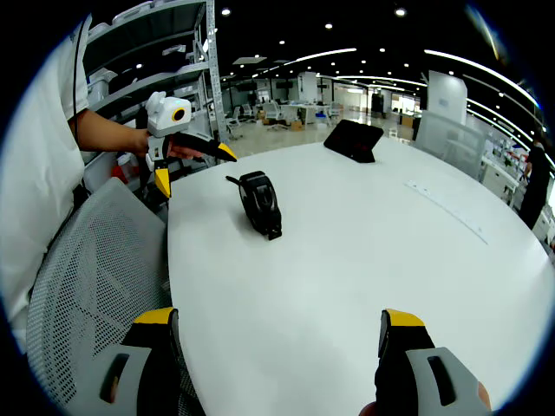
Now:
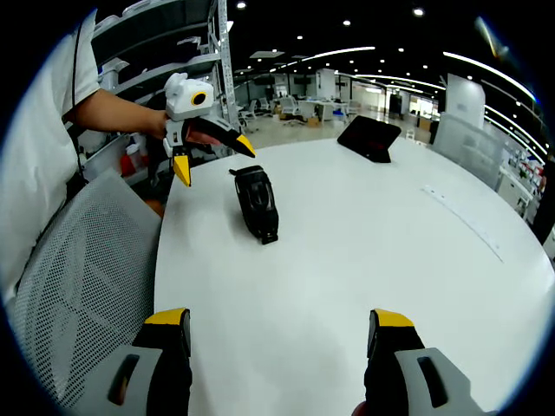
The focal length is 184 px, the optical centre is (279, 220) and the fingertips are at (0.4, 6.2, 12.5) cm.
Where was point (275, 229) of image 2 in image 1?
[279, 226]
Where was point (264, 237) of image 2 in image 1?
[271, 234]
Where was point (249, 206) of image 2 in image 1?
[255, 207]
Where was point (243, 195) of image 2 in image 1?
[249, 197]
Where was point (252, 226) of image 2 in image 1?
[258, 225]
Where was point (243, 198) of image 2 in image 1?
[249, 200]
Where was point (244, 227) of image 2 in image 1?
[249, 226]
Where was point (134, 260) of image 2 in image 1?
[146, 265]
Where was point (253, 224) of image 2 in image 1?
[259, 223]
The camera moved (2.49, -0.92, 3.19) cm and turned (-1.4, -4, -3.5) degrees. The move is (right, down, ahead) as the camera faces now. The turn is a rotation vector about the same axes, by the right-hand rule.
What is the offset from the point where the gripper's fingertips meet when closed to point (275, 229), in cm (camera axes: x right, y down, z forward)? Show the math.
Match in image 1: (279, 226)
Lens distortion: small
Corrected for the turn = (279, 226) rotated by (1.4, 4, 3.5) degrees = (292, 222)
Disparity in x = 292 - 275 = 17 px
Pixels from centre = 292 - 279 = 13 px
Depth = (focal length * move right - pixels from centre * move ahead) / disparity = (184 * 2.49 - 13 * 3.19) / 17 = (458.16 - 41.47) / 17 = 416.69 / 17 = 24.5 cm
Right of the camera = (x - centre x) * depth / focal length = (275 - 279) * 24.5 / 184 = -0.5 cm
Down from the camera = (y - centre y) * depth / focal length = (229 - 220) * 24.5 / 184 = 1.2 cm
Offset = (right, down, depth) - fingertips = (-0.5, 1.2, 24.5) - (0.4, 6.2, 12.5) = (-0.9, -5.0, 12.0) cm
Between the fingers? no
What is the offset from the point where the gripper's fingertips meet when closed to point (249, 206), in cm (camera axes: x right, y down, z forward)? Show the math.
Match in image 1: (255, 207)
Lens distortion: small
Corrected for the turn = (255, 207) rotated by (1.4, 4, 3.5) degrees = (269, 202)
Disparity in x = 269 - 249 = 20 px
Pixels from centre = 269 - 279 = -10 px
Depth = (focal length * move right - pixels from centre * move ahead) / disparity = (184 * 2.49 - (-10) * 3.19) / 20 = (458.16 - (-31.9)) / 20 = 490.06 / 20 = 24.5 cm
Right of the camera = (x - centre x) * depth / focal length = (249 - 279) * 24.5 / 184 = -4.0 cm
Down from the camera = (y - centre y) * depth / focal length = (206 - 220) * 24.5 / 184 = -1.9 cm
Offset = (right, down, depth) - fingertips = (-4.0, -1.9, 24.5) - (0.4, 6.2, 12.5) = (-4.4, -8.1, 12.0) cm
Between the fingers? no
